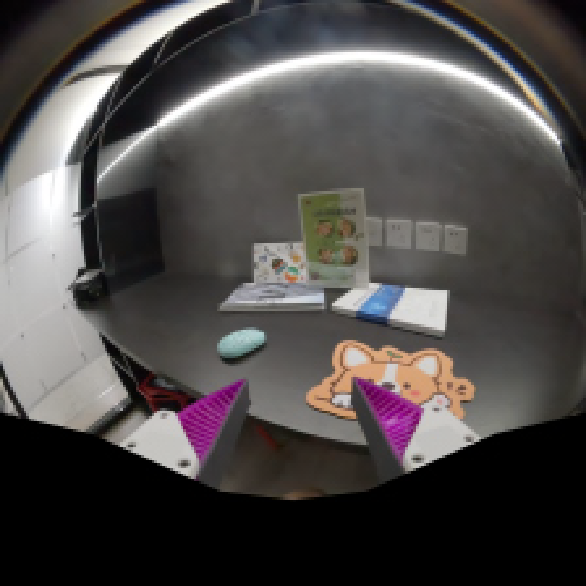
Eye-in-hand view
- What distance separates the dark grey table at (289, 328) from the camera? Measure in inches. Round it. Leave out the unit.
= 21
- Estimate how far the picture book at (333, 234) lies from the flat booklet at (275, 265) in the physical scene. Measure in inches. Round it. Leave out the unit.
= 10
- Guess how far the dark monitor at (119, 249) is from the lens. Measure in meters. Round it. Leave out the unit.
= 0.88
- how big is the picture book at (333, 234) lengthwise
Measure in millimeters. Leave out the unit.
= 303
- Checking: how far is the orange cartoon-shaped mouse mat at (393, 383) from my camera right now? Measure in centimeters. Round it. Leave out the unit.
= 32
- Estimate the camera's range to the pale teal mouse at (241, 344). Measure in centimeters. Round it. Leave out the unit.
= 43
